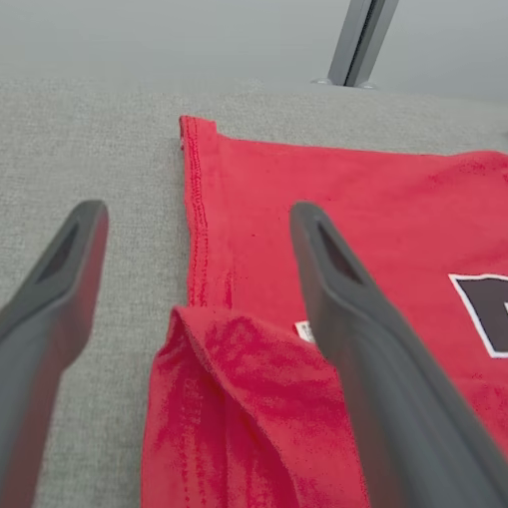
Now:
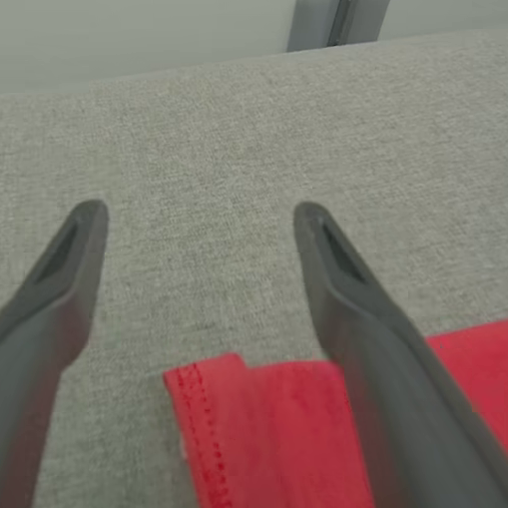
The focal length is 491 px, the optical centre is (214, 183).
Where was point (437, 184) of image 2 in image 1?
[333, 115]
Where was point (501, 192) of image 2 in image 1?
[365, 124]
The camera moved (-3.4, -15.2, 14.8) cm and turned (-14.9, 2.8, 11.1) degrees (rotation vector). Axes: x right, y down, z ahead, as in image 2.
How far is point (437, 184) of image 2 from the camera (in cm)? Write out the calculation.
Same point in image 1: (333, 115)
Lens distortion: small
Corrected for the turn = (333, 115) rotated by (14.9, -2.8, -11.1) degrees = (287, -43)
Shift in y = -43 - 184 = -227 px
Pixels from centre = -43 - 183 = -226 px
Depth = (focal length * move down - pixels from centre * move ahead) / shift = (491 * (-15.2) - (-226) * 14.8) / (-227) = (-7463.2 - (-3344.8)) / (-227) = -4118.4 / (-227) = 18.1 cm
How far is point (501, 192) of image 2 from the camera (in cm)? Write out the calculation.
Same point in image 1: (365, 124)
Lens distortion: small
Corrected for the turn = (365, 124) rotated by (14.9, -2.8, -11.1) degrees = (322, -39)
Shift in y = -39 - 192 = -231 px
Pixels from centre = -39 - 183 = -222 px
Depth = (focal length * move down - pixels from centre * move ahead) / shift = (491 * (-15.2) - (-222) * 14.8) / (-231) = (-7463.2 - (-3285.6)) / (-231) = -4177.6 / (-231) = 18.1 cm
